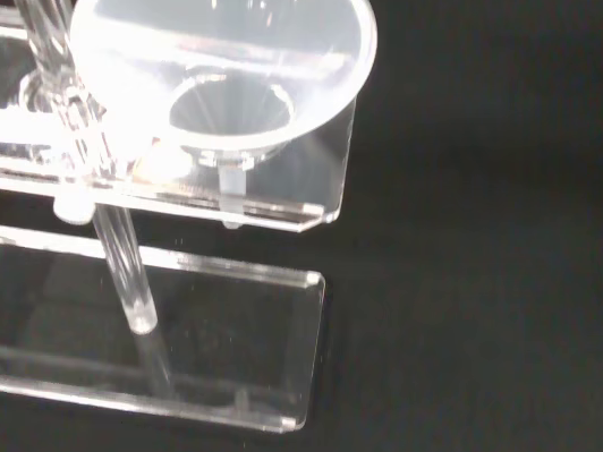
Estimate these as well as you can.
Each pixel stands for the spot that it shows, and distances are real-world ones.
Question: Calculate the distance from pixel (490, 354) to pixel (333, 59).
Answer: 24.1 cm

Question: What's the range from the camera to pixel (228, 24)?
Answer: 23.7 cm

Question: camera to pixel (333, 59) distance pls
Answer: 21.9 cm

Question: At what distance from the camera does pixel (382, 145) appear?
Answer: 48.6 cm

